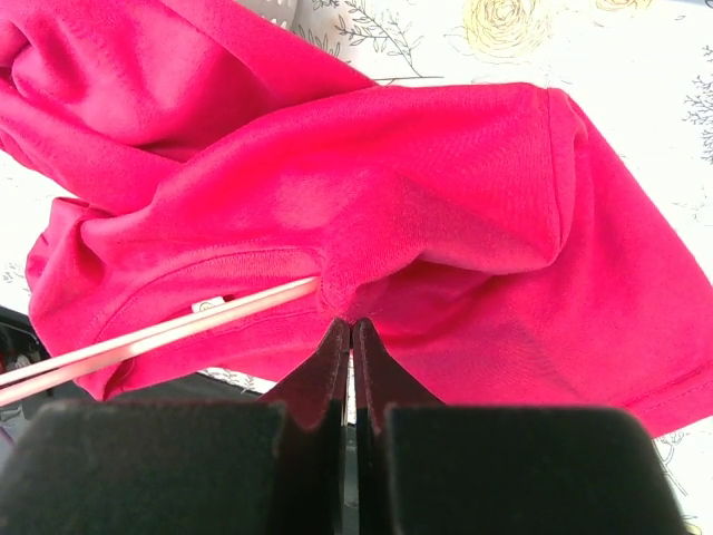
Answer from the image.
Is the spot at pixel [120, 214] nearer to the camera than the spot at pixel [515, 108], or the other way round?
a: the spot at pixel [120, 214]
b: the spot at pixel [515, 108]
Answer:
b: the spot at pixel [515, 108]
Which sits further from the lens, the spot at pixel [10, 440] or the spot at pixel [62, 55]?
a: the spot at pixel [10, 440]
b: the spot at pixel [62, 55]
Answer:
a: the spot at pixel [10, 440]
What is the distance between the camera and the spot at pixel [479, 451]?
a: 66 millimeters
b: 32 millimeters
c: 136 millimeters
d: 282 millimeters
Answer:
b: 32 millimeters
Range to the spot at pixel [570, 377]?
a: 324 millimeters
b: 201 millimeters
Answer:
b: 201 millimeters
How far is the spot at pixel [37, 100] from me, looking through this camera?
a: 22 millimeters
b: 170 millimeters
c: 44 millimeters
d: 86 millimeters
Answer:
b: 170 millimeters
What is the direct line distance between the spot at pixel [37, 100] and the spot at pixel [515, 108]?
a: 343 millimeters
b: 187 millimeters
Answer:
b: 187 millimeters
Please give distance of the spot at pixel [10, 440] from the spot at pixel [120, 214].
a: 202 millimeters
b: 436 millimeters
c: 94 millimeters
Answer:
b: 436 millimeters
